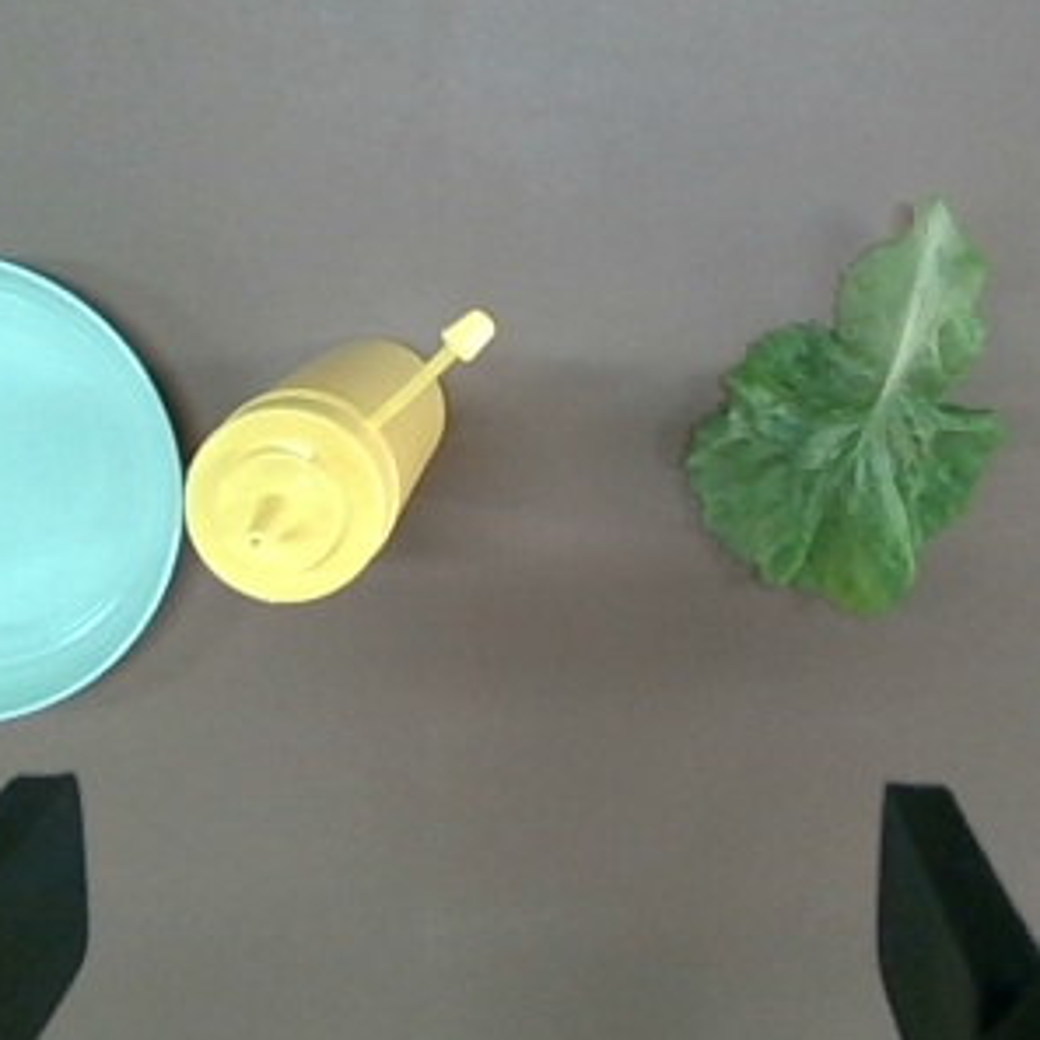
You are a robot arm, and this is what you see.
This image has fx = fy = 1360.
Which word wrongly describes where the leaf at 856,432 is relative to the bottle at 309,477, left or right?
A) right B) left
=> B)
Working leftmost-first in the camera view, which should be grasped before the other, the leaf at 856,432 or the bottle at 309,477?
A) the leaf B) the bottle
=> B)
